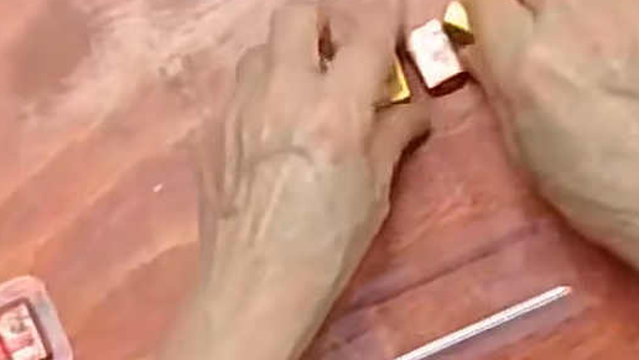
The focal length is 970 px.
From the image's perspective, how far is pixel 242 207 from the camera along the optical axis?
0.345 meters

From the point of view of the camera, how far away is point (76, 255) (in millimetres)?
409

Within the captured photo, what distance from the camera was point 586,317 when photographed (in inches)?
15.06

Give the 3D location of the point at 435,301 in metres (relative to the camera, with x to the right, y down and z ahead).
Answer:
(0.047, 0.049, 0.393)

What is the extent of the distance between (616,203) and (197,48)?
7.38 inches

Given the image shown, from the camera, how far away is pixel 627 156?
12.69 inches

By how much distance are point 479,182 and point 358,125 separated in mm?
75

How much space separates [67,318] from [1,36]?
128mm

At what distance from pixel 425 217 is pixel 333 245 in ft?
0.219

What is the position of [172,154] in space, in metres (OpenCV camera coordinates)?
(-0.063, -0.011, 0.413)

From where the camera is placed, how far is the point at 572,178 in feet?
1.080

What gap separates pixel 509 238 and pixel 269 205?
106mm

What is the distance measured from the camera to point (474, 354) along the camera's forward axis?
1.270 feet

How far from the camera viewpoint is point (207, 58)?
41.7 centimetres

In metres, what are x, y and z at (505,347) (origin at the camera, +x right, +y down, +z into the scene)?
(0.074, 0.067, 0.386)

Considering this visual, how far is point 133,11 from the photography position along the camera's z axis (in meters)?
0.422

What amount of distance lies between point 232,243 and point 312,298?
0.114 feet

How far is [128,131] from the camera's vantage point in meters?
0.417
